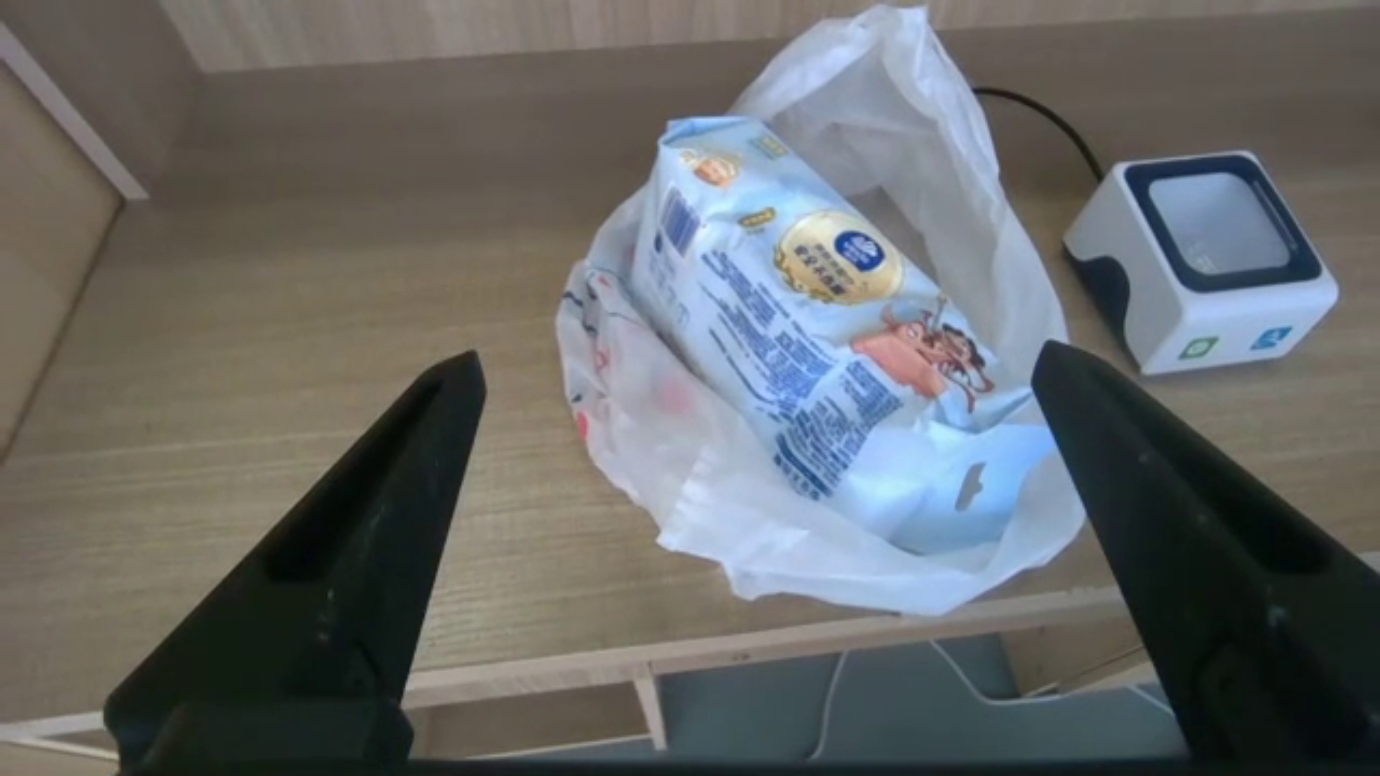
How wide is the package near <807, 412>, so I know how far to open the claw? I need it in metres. 0.230 m
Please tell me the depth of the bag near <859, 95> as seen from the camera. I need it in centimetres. 41.7 cm
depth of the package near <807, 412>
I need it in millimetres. 291 mm
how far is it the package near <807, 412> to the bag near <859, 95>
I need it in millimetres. 232 mm
